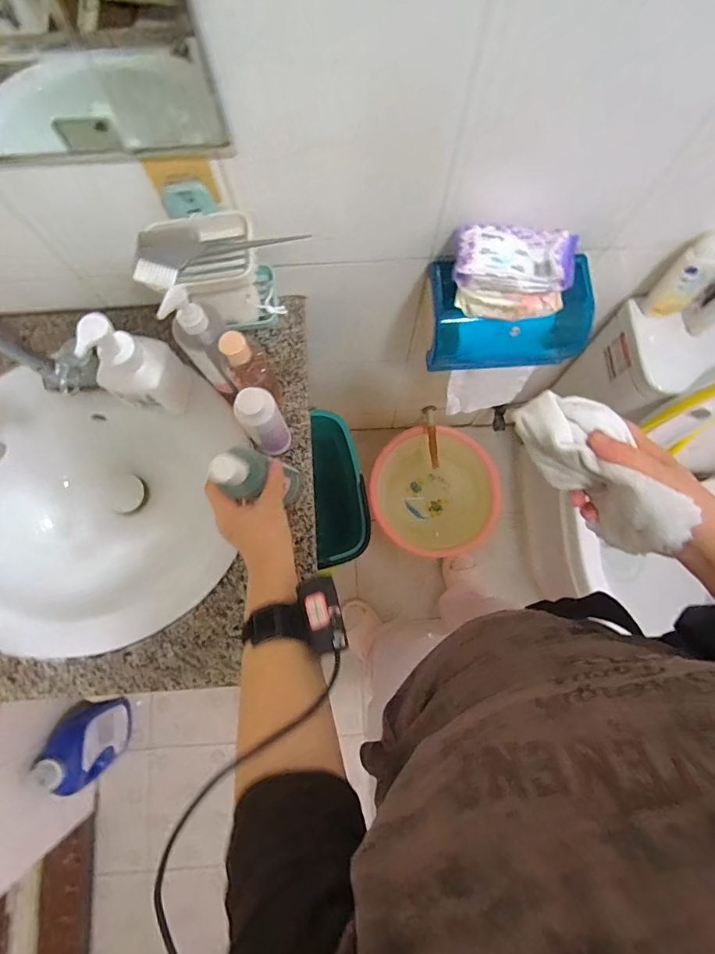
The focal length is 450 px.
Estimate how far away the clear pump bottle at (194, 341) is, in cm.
60.2
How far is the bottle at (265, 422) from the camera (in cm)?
60.5
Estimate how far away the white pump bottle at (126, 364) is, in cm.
58.6
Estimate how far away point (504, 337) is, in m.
0.63
